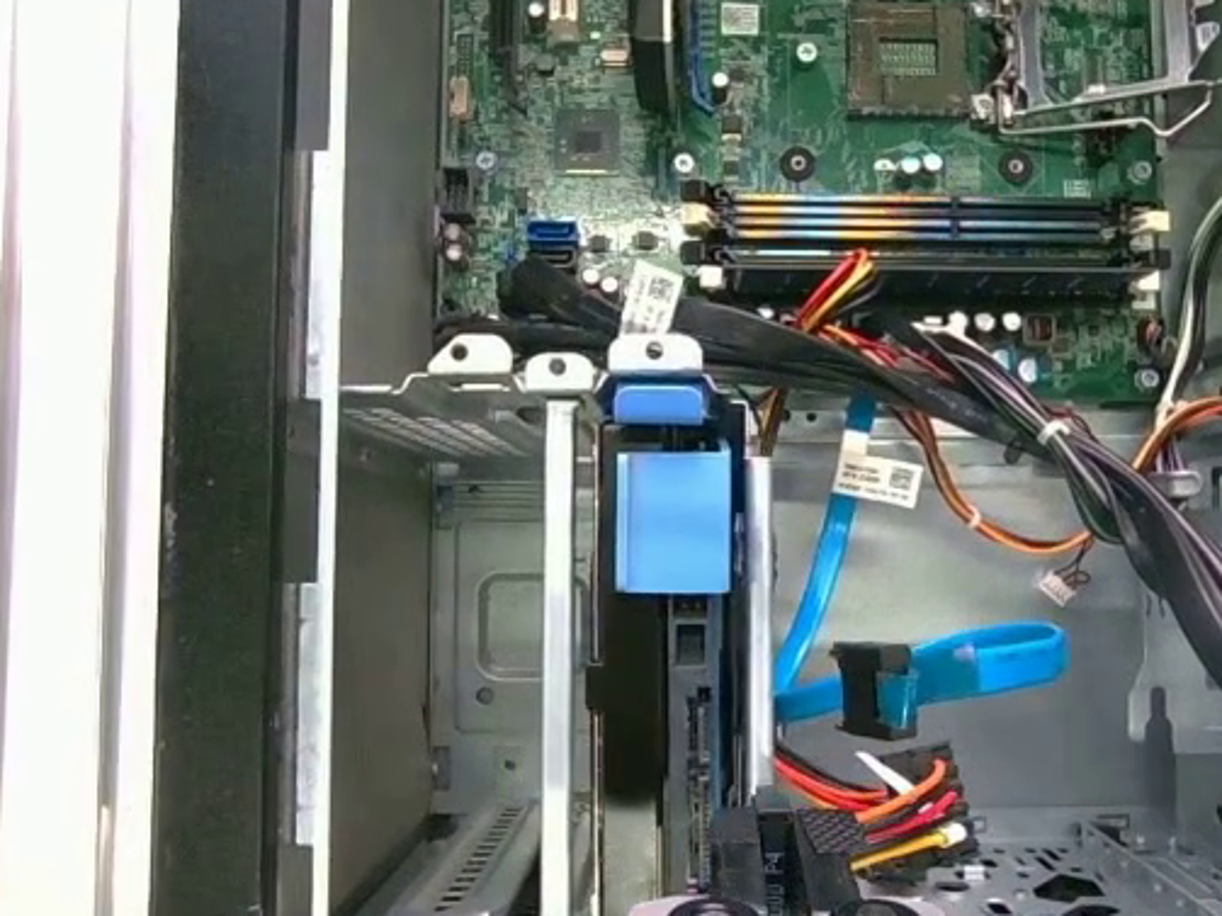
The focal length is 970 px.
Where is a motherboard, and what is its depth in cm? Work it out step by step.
Location: (717, 86)
Edges: (444, 138), (1158, 147)
Size in the image = sqrt((1158 - 444)^2 + (147 - 138)^2) = 714 px
Physical size ≈ 24.3 cm
Depth = focal length * physical size / size in the image = 970 * 24.3 / 714 = 33.0 cm
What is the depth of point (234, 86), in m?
0.16
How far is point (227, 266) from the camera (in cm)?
16.2
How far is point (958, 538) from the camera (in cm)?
33.6
